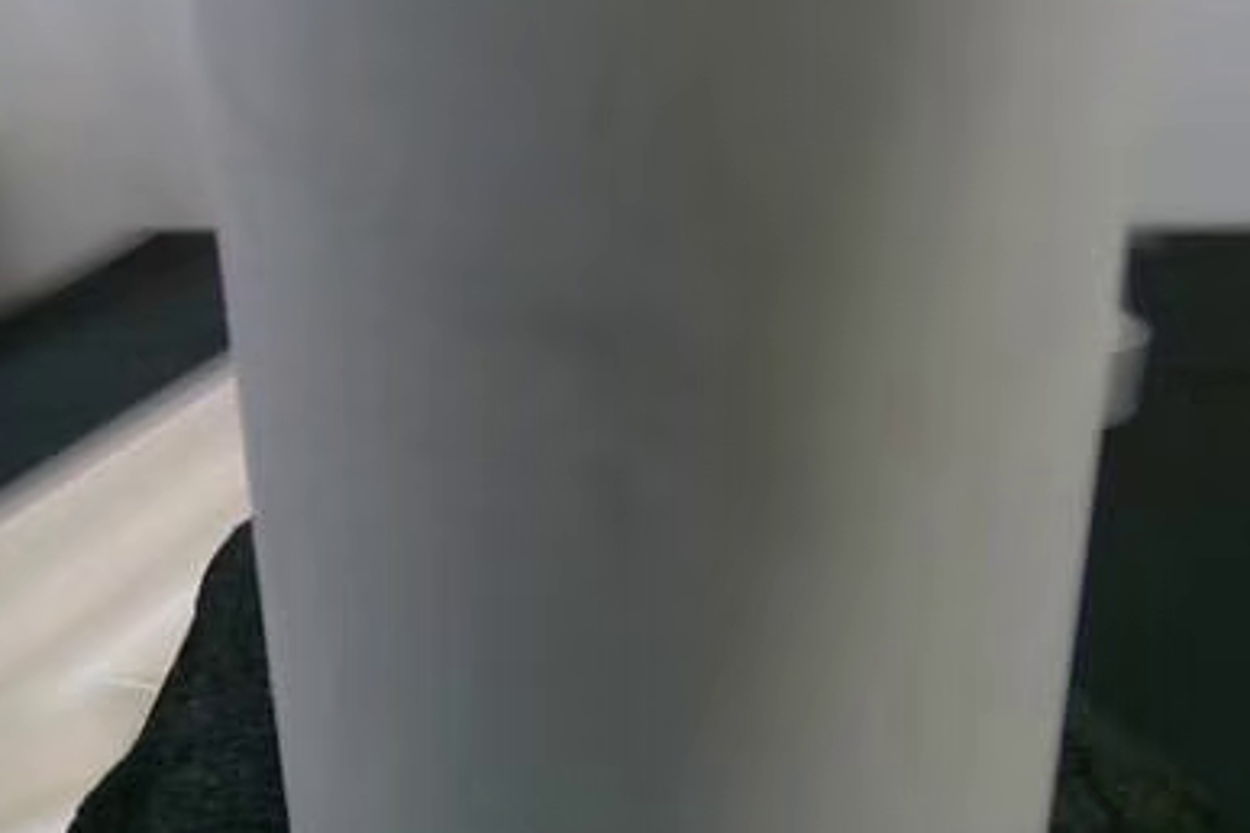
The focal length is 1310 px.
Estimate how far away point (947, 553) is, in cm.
5.8
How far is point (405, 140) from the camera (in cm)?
5.2
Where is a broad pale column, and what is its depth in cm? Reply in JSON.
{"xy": [676, 72], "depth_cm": 4.9}
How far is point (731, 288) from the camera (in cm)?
5.2
